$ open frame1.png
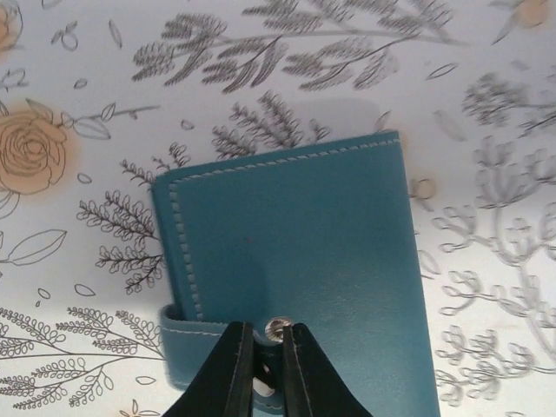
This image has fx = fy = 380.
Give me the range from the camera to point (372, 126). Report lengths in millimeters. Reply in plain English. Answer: Point (372, 126) is at a depth of 128 mm.
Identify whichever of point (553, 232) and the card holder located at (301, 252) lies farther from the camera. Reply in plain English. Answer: Of point (553, 232) and the card holder located at (301, 252), the one farther from the camera is point (553, 232).
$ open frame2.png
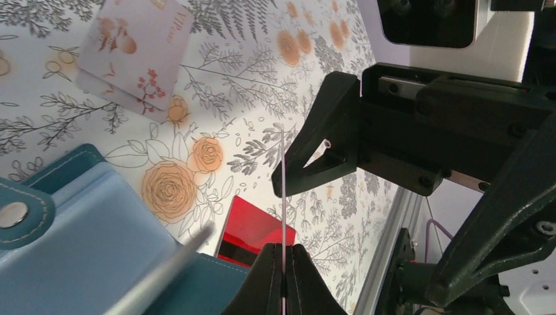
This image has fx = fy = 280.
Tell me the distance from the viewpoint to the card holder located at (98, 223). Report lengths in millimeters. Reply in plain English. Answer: Seen from the camera, the card holder located at (98, 223) lies at a depth of 140 mm.
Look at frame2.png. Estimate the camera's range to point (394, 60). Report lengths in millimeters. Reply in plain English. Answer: Point (394, 60) is at a depth of 582 mm.
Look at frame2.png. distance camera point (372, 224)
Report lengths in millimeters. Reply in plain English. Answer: Judging by eye, point (372, 224) is 438 mm from the camera.
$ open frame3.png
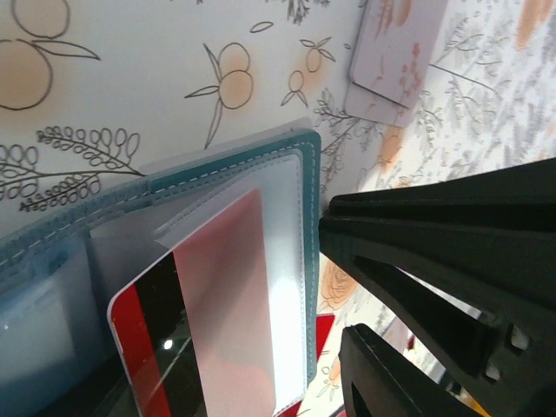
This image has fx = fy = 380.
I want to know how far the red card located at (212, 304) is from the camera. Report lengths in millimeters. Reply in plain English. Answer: The depth at the red card located at (212, 304) is 89 mm.
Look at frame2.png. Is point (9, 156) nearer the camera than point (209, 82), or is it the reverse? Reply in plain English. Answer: When point (9, 156) and point (209, 82) are compared by distance to the camera, the closer is point (9, 156).
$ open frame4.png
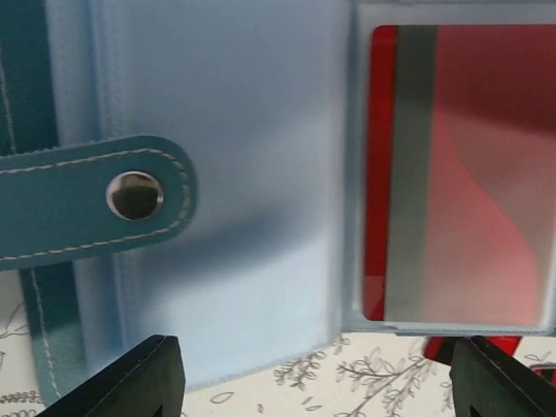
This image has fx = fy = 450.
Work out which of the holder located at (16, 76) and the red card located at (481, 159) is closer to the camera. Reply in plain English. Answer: Between the holder located at (16, 76) and the red card located at (481, 159), the one closer to the camera is the holder.
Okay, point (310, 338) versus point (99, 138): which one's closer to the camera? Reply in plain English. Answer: Out of point (310, 338) and point (99, 138), closest to the camera is point (99, 138).
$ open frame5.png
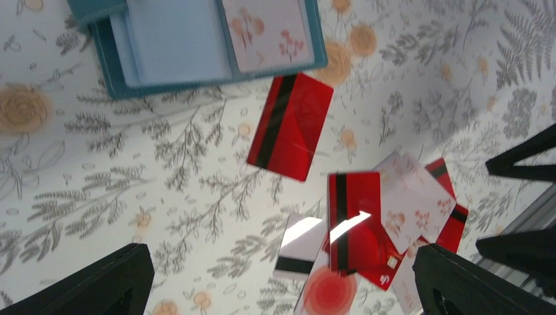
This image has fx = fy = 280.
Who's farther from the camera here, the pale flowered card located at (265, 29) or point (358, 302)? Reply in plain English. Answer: For the pale flowered card located at (265, 29) versus point (358, 302), the deeper object is point (358, 302).
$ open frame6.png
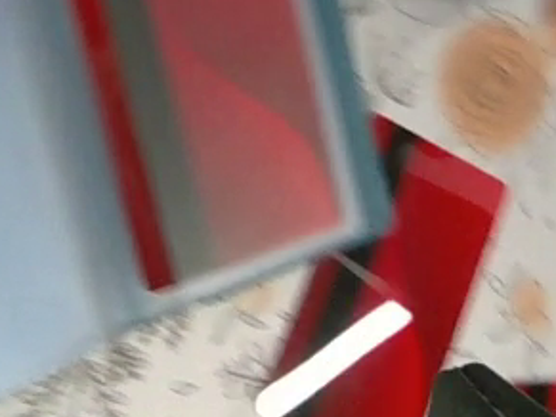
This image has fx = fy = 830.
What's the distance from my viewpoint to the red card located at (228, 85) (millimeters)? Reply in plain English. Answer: The z-distance from the camera to the red card located at (228, 85) is 193 mm.
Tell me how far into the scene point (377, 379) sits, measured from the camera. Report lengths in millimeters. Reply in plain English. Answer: Along the camera's viewing axis, point (377, 379) is 239 mm out.
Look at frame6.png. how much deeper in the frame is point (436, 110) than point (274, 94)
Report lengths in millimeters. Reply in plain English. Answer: Relative to point (274, 94), point (436, 110) is further back by 40 mm.
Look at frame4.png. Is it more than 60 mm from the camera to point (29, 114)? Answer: Yes
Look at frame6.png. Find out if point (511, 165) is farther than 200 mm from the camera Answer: Yes
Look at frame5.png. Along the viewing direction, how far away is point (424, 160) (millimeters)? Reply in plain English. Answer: Point (424, 160) is at a depth of 286 mm.
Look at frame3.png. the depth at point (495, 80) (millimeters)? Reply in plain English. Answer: The distance from the camera to point (495, 80) is 242 mm.
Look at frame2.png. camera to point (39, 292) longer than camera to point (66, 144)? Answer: No
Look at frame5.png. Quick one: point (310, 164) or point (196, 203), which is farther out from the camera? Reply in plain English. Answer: Between point (196, 203) and point (310, 164), the one lying at greater depth is point (310, 164).
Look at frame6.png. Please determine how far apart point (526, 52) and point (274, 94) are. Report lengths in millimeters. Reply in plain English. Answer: Taking depth into account, point (526, 52) and point (274, 94) are 94 mm apart.
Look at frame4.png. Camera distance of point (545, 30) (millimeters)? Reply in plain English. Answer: Point (545, 30) is at a depth of 108 mm.
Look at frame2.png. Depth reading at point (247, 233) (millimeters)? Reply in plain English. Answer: The estimated depth of point (247, 233) from the camera is 232 mm.
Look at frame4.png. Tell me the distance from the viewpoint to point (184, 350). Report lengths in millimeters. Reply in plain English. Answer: Along the camera's viewing axis, point (184, 350) is 109 mm out.
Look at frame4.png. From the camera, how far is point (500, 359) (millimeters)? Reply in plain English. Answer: The distance from the camera to point (500, 359) is 75 mm.
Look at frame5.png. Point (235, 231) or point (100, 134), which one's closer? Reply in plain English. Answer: Comparing point (100, 134) with point (235, 231), the nearer to the camera is point (100, 134).
